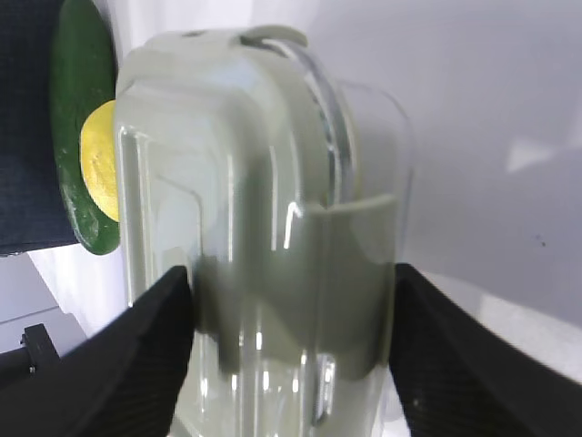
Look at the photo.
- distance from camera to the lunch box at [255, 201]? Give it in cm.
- 9.2 cm
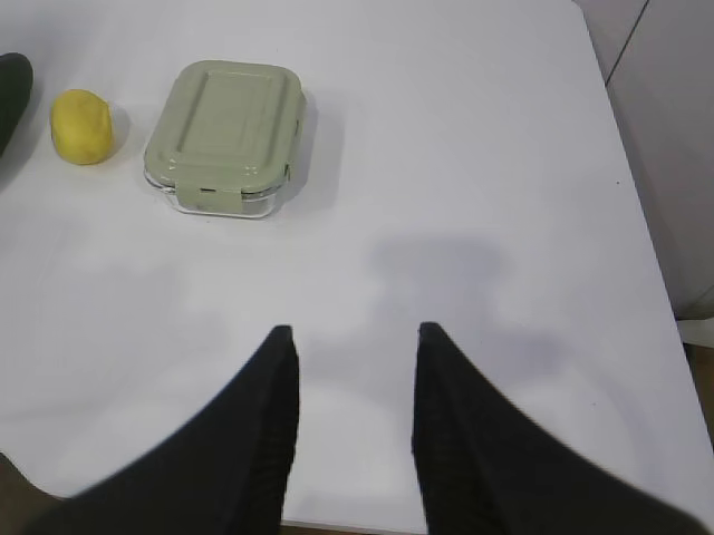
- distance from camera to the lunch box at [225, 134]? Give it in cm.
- 41.2 cm
